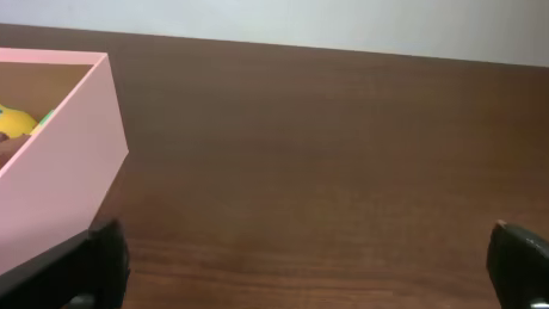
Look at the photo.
<question>How far off is the box at (36, 203) from whoever took this picture (millimeters)?</question>
<answer>In this image, the depth of the box at (36, 203) is roughly 223 millimeters.</answer>
<question>I need to center on the box at (36, 203). Shift left or right?</question>
<answer>The box at (36, 203) is positioned to the gripper's left.</answer>
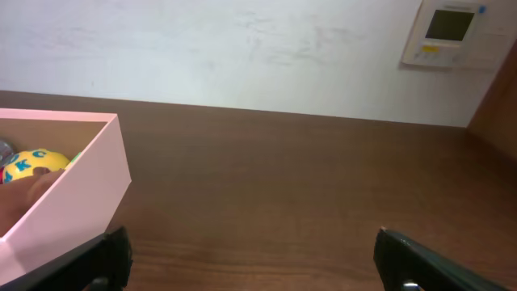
<question>How far off is the box at (69, 217) from whoever took this picture (millimeters)?</question>
<answer>In this image, the depth of the box at (69, 217) is roughly 223 millimeters.</answer>
<question>I need to center on the box at (69, 217). Shift left or right?</question>
<answer>The box at (69, 217) is positioned to the gripper's left.</answer>
